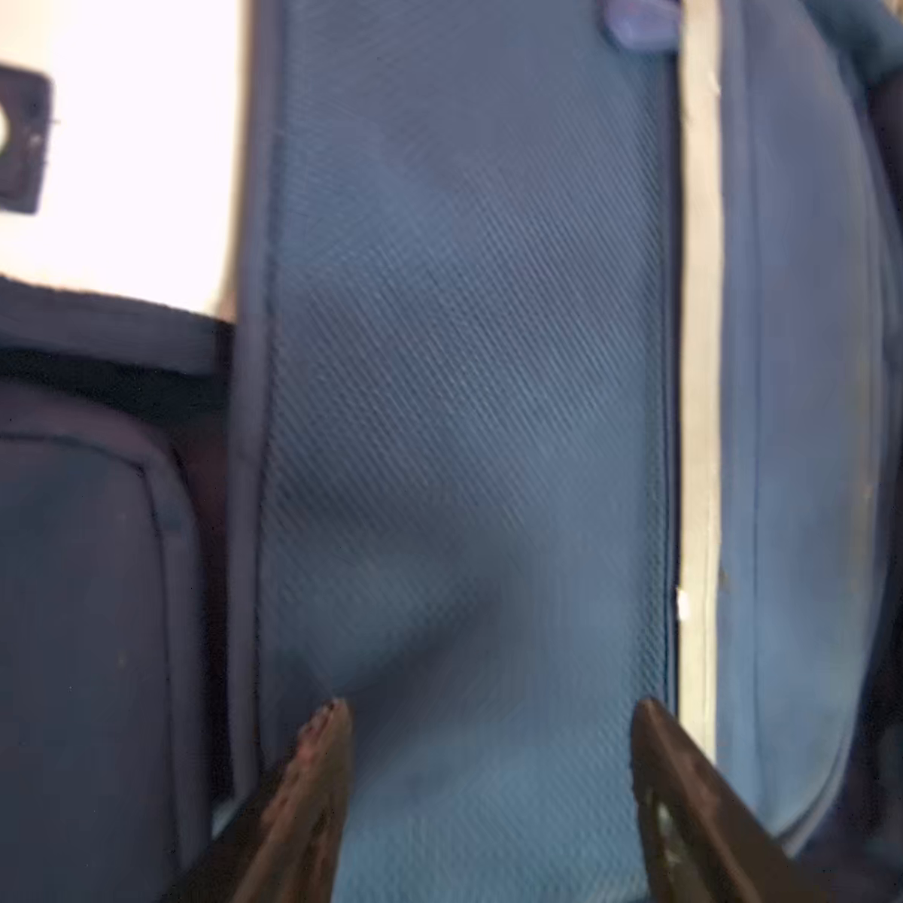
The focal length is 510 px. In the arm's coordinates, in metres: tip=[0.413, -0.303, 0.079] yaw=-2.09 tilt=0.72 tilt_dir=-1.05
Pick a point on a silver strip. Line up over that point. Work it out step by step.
Silver strip: at (700, 392)
Where the gripper would land: (467, 705)
Error right in the picture ~ 0.057 m
Error up in the picture ~ 0.065 m
Picture right, in the arm's axes = (cos(yaw), sin(yaw)) = (cos(-2.09), sin(-2.09)) = (-0.496, -0.868)
Picture up, in the arm's axes = (-sin(yaw), cos(yaw)) = (0.868, -0.496)
Move = error right * picture right + error up * picture up = 0.057 * (-0.496, -0.868) + 0.065 * (0.868, -0.496) = (0.028, -0.082) m
New position = tip + move = (0.413, -0.303) + (0.028, -0.082) = (0.441, -0.385) m
Length of the move = sqrt(0.028**2 + (-0.082)**2) = 0.087 m
Lined up before the move (within 0.02 m)? 0.087 >= 0.02, so no
